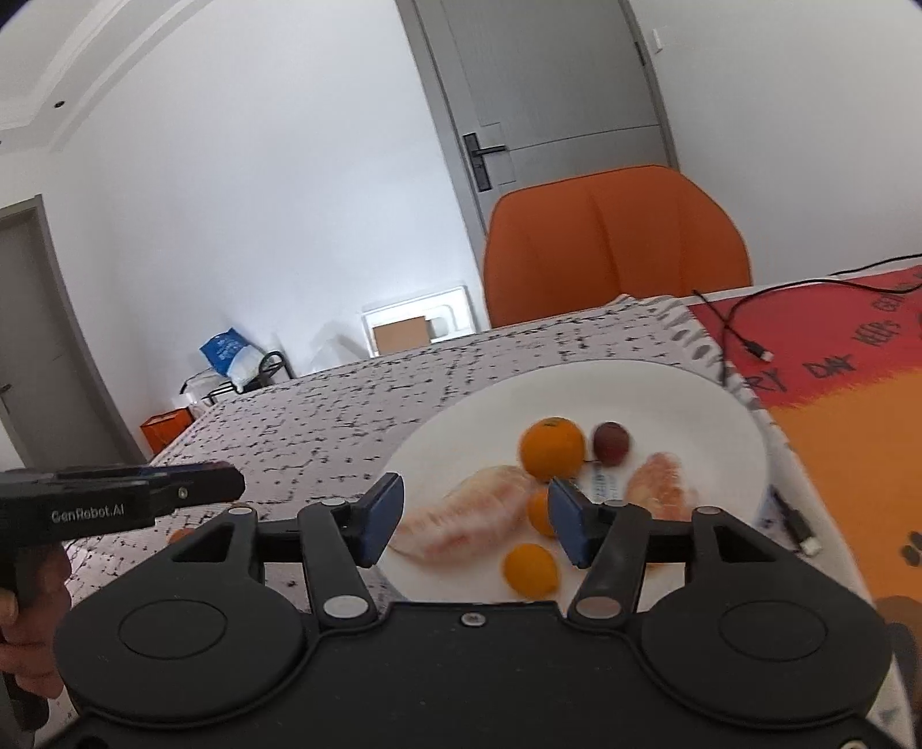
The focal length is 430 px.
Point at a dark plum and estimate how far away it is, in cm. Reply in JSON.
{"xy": [611, 441], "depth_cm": 23.0}
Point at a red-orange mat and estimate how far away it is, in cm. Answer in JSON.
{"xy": [836, 369], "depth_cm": 25.0}
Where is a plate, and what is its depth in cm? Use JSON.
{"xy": [721, 403], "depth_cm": 20.6}
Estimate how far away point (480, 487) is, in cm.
21.4
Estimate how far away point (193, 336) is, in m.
1.941
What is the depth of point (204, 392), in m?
1.880
